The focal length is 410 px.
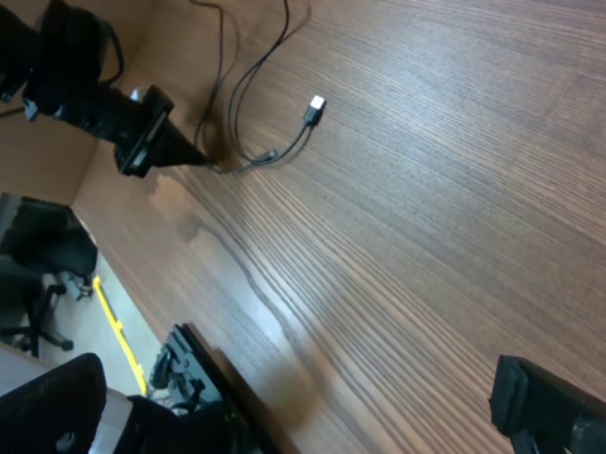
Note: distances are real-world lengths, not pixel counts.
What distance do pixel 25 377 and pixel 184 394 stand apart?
21.8cm

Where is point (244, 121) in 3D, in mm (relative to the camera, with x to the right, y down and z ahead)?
(-75, -136, 527)

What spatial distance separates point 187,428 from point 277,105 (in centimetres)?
36.8

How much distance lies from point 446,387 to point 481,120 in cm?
23.4

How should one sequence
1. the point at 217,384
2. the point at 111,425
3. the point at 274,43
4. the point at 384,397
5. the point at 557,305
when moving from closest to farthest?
the point at 557,305 < the point at 111,425 < the point at 384,397 < the point at 217,384 < the point at 274,43

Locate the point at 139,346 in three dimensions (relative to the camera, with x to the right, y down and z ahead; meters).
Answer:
(-0.784, 0.572, 1.962)

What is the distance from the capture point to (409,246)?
38.2 centimetres

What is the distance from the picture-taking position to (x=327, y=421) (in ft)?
1.36

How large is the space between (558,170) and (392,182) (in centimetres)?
14.0

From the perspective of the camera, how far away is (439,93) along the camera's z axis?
380mm

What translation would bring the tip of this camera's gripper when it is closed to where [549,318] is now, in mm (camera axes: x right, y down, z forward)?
(189, 36, 217)

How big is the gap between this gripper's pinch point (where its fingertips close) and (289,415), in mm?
386

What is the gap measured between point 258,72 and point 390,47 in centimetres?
18.2

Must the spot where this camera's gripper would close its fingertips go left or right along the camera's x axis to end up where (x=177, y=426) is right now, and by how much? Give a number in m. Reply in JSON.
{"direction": "left", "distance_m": 0.118}

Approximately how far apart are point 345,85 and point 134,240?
40.9 cm

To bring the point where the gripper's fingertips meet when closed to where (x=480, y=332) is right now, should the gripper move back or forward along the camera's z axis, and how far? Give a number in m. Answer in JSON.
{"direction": "forward", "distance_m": 0.244}

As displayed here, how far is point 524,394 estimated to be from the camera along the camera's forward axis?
0.08 m

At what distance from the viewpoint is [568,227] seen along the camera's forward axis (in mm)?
310

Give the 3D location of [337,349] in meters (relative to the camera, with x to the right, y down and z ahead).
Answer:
(0.035, 0.125, 0.415)

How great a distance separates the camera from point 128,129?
45.6 cm

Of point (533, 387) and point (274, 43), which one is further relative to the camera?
point (274, 43)

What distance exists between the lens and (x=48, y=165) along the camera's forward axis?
2.339ft

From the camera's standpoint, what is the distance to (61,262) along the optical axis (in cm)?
214.4

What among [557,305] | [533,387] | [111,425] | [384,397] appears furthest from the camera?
[384,397]

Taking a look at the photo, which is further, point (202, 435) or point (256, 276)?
point (256, 276)

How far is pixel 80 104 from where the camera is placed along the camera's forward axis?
42.1cm

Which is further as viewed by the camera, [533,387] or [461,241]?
[461,241]
